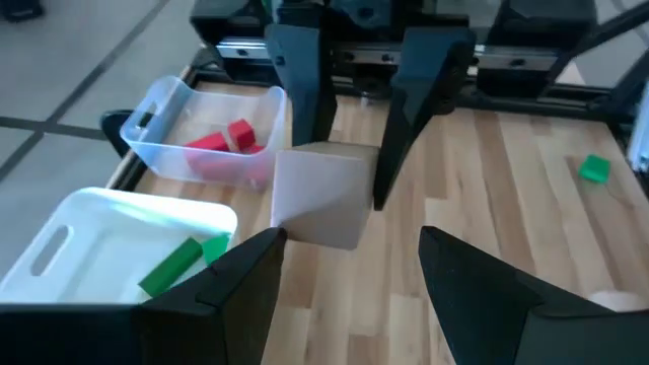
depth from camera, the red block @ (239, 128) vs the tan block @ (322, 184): farther
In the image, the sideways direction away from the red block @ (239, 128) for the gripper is right.
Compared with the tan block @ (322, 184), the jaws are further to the right in the image.
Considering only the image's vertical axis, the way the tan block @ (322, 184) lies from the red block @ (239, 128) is down.
